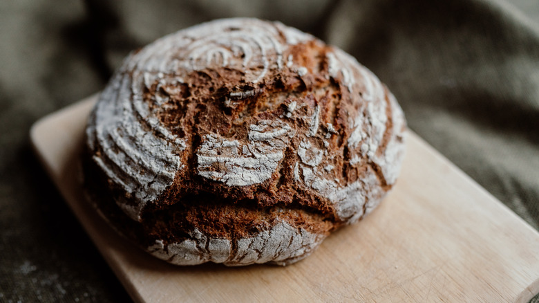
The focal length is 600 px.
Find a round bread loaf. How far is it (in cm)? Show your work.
Location: (240, 143)
Edge pixels: (85, 160), (403, 129)
Span in the image = √((403 − 85)² + (160 − 129)²) = 320 px
Actual span ≈ 21.0 cm
Distance = focal length × actual span ÷ span in the image = 600 × 21.0 ÷ 320 = 39.4 cm
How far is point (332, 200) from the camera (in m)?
0.391
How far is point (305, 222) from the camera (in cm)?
39.1
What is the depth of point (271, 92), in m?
0.399
